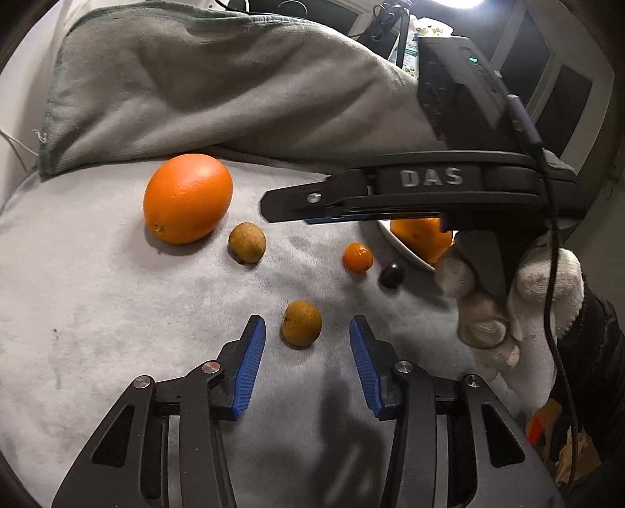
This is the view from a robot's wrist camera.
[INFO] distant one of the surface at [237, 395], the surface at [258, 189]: surface at [258, 189]
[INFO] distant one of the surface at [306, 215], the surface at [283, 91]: surface at [283, 91]
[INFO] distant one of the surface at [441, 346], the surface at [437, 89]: surface at [441, 346]
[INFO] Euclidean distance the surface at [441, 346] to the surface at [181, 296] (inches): 8.4
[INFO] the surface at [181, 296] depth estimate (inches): 5.4
